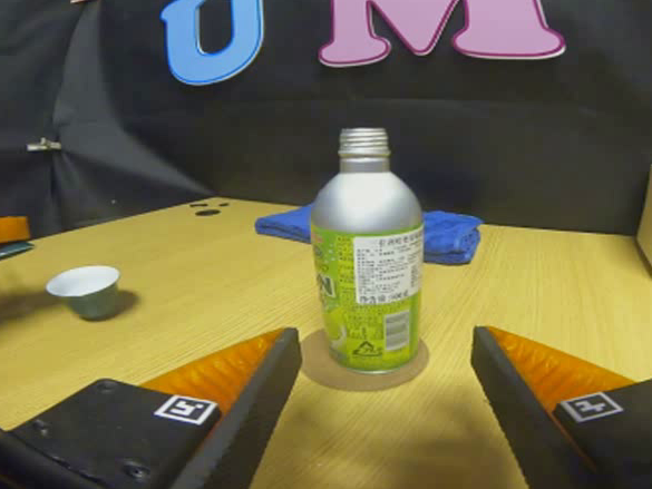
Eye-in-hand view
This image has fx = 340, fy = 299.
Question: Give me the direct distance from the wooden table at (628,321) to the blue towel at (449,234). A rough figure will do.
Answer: Approximately 10 inches.

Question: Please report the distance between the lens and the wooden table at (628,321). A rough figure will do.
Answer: The camera is 8 inches from the wooden table at (628,321).

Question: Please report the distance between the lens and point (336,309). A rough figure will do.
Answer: I'd say 8 inches.

